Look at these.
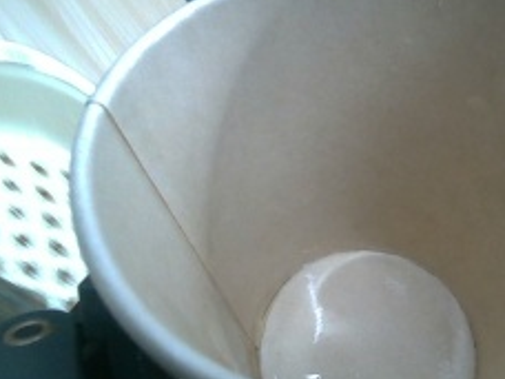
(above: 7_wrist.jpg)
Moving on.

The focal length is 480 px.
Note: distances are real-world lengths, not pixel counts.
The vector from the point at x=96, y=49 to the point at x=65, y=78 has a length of 20 centimeters.
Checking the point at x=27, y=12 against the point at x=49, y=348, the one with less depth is the point at x=49, y=348.
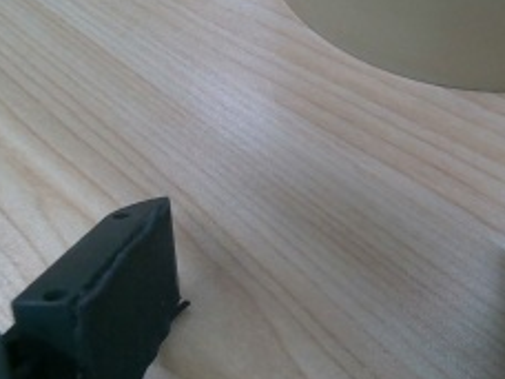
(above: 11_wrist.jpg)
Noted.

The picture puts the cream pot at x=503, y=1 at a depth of 10 centimeters.
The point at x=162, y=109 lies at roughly 13 centimeters from the camera.
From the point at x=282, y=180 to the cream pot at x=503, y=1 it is 6 centimeters.
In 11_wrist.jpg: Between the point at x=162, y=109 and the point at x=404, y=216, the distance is 7 centimeters.
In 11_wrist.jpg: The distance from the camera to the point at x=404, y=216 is 11 centimeters.
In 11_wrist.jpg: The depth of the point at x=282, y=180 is 12 centimeters.
